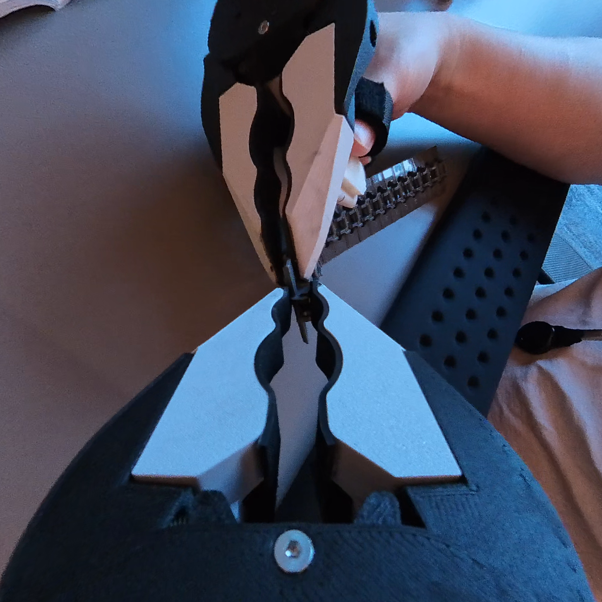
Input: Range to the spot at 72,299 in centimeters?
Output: Around 17.0 cm.
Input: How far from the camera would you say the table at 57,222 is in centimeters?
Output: Around 17.7 cm.
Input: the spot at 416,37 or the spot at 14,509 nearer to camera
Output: The spot at 14,509.
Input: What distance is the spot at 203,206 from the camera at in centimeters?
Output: Around 20.9 cm.
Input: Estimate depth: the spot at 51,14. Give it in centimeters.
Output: Around 20.2 cm.
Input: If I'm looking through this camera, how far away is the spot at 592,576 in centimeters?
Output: Around 24.2 cm.
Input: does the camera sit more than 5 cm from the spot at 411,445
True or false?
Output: True.
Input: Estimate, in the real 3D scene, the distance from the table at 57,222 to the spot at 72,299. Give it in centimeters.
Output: Around 4.1 cm.
